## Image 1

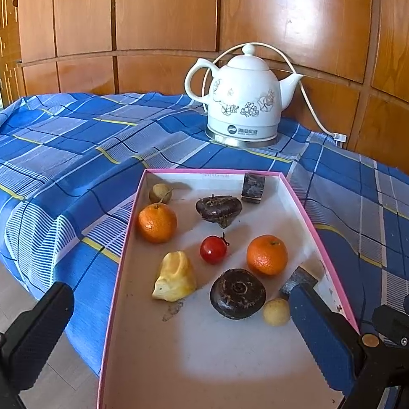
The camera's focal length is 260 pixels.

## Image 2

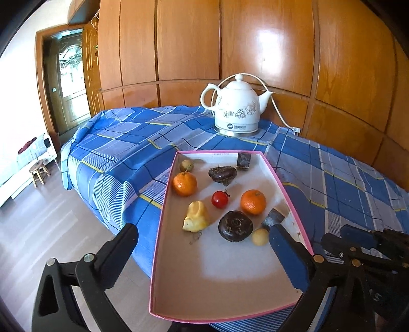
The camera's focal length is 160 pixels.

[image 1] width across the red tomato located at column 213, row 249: 0.027 m.
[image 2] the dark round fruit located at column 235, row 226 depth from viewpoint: 0.189 m.
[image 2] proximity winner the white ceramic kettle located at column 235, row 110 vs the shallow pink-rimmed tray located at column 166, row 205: The shallow pink-rimmed tray.
